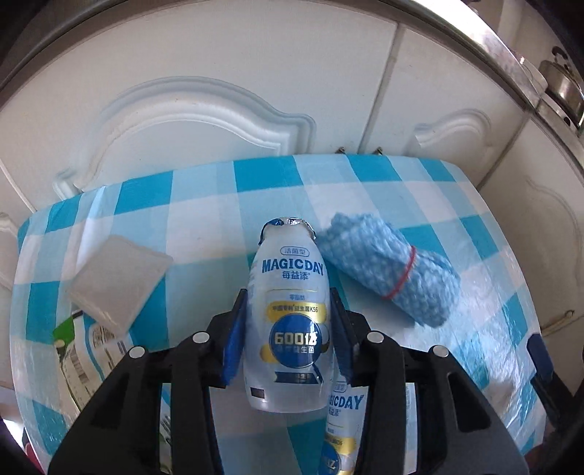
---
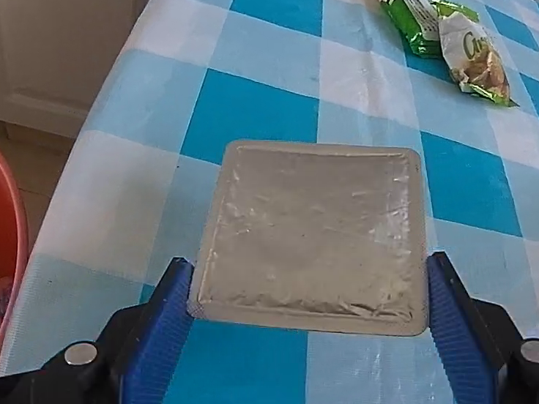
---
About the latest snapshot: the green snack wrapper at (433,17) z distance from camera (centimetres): 30.0
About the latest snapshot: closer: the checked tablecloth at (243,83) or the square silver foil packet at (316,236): square silver foil packet
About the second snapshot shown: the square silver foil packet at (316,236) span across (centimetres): 6.3
